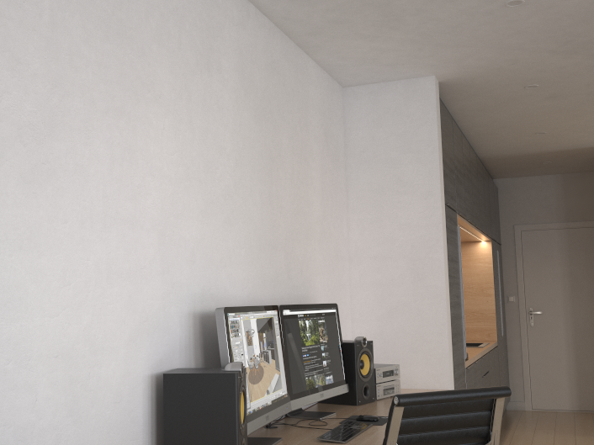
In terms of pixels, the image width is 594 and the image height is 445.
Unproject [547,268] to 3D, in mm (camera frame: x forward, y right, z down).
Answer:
(8798, 2881, 533)

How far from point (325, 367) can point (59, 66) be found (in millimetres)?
2144

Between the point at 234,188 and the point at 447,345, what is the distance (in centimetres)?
205

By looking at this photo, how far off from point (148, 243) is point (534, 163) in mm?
6409

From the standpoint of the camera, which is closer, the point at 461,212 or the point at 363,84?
the point at 363,84

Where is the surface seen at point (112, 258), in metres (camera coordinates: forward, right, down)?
(2.28, -0.57, 0.11)

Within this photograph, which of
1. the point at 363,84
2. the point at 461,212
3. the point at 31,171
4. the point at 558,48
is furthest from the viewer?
the point at 461,212

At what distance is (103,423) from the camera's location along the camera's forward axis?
7.14 ft

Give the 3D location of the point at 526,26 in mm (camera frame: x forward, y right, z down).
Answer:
(3965, 1195, -1025)

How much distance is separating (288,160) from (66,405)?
2.10 meters

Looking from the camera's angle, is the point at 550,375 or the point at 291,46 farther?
the point at 550,375

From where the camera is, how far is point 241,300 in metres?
3.18

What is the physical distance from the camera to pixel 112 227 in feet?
7.49

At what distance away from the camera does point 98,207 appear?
87.5 inches

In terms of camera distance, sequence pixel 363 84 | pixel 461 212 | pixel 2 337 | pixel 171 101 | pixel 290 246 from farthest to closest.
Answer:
pixel 461 212 > pixel 363 84 > pixel 290 246 > pixel 171 101 > pixel 2 337

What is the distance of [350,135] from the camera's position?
194 inches

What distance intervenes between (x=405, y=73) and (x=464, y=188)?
153 cm

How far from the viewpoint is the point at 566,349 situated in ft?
28.4

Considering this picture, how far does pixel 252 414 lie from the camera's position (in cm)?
276

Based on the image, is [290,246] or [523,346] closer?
[290,246]

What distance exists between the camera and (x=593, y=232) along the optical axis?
8670 millimetres

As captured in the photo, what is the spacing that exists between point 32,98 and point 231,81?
1369 mm

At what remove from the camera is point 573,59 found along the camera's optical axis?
4.55 m
